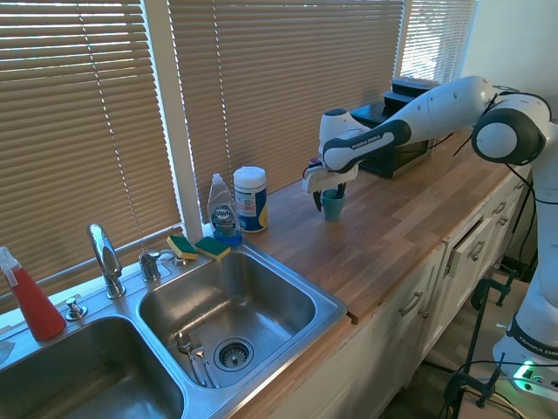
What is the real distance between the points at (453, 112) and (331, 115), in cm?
34.3
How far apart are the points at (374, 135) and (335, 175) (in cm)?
30.2
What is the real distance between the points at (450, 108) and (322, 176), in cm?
45.2
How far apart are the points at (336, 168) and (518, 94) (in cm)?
42.3
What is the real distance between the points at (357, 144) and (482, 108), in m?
0.277
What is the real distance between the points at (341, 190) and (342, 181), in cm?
4.6
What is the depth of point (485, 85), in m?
0.711
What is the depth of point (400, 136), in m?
0.814
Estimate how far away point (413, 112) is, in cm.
80.0
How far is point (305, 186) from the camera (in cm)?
111.8
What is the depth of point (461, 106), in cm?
72.8
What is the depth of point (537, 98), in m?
0.706
